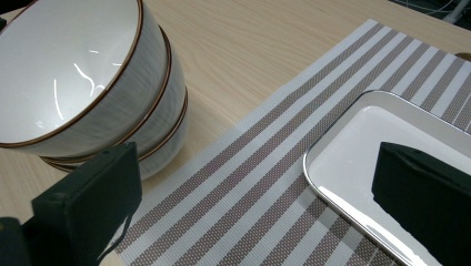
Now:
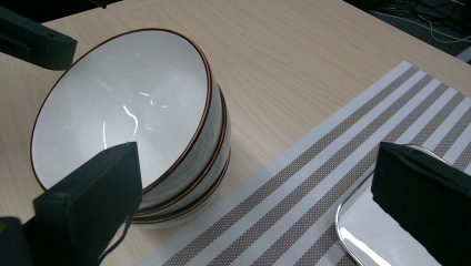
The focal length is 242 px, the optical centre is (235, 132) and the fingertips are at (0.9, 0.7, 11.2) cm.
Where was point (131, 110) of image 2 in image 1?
[83, 70]
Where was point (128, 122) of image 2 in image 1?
[83, 84]
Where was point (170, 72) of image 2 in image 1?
[119, 27]
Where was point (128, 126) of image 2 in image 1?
[83, 88]
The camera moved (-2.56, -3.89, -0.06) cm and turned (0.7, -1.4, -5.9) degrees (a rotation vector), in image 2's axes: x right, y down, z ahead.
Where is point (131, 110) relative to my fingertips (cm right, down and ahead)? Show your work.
Same point in image 1: (83, 70)
Lens distortion: small
With the camera's turn undone = (83, 70) rotated by (-0.7, 1.4, 5.9) degrees = (98, 59)
Parallax in y = 59 - 110 = -51 px
Pixels from centre = 59 - 132 = -73 px
Depth = (focal length × move down - pixels from centre × move ahead) / parallax = (242 × (-3.89) - (-73) × (-0.06)) / (-51) = (-941.38 - 4.38) / (-51) = -945.76 / (-51) = 18.5 cm
Right of the camera = (x - centre x) × depth / focal length = (131 - 235) × 18.5 / 242 = -8.0 cm
Down from the camera = (y - centre y) × depth / focal length = (110 - 132) × 18.5 / 242 = -1.7 cm
Offset = (right, down, depth) - fingertips = (-8.0, -1.7, 18.5) - (0.9, 0.7, 11.2) = (-8.9, -2.4, 7.3) cm
Is that point where the fingertips would close? no
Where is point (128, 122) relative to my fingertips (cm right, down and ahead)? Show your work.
Same point in image 1: (83, 84)
Lens distortion: small
With the camera's turn undone = (83, 84) rotated by (-0.7, 1.4, 5.9) degrees = (97, 73)
Parallax in y = 73 - 122 = -49 px
Pixels from centre = 73 - 132 = -59 px
Depth = (focal length × move down - pixels from centre × move ahead) / parallax = (242 × (-3.89) - (-59) × (-0.06)) / (-49) = (-941.38 - 3.54) / (-49) = -944.92 / (-49) = 19.3 cm
Right of the camera = (x - centre x) × depth / focal length = (128 - 235) × 19.3 / 242 = -8.5 cm
Down from the camera = (y - centre y) × depth / focal length = (122 - 132) × 19.3 / 242 = -0.8 cm
Offset = (right, down, depth) - fingertips = (-8.5, -0.8, 19.3) - (0.9, 0.7, 11.2) = (-9.4, -1.5, 8.1) cm
Is that point where the fingertips would close? no
